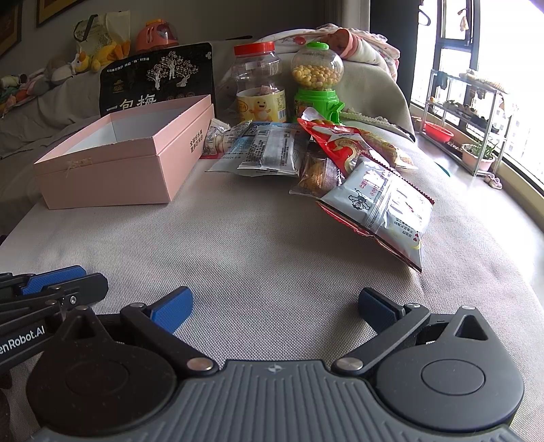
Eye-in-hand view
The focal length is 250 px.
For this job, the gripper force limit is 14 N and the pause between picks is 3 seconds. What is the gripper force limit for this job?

The gripper force limit is 14 N.

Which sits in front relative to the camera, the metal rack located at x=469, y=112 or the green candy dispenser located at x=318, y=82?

The green candy dispenser is closer to the camera.

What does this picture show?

It shows a cloth-covered table with a pinkish box, a pile of snack-like packets and two jars at the far end, seen past black gripper parts in the foreground.

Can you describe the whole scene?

A table draped in a grey cloth holds an open pinkish box on the left and a heap of shiny packets toward the right, with a red-lidded jar, a green-based container and a black sign behind them. Black gripper parts with blue edges fill the bottom of the view. In the background there are draped cloths, a metal rack and bright windows on the right.

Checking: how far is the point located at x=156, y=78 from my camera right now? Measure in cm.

It's about 36 cm away.

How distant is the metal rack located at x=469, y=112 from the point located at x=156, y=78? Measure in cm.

Straight line: 236 cm.

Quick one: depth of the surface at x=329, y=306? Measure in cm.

Close to 15 cm.

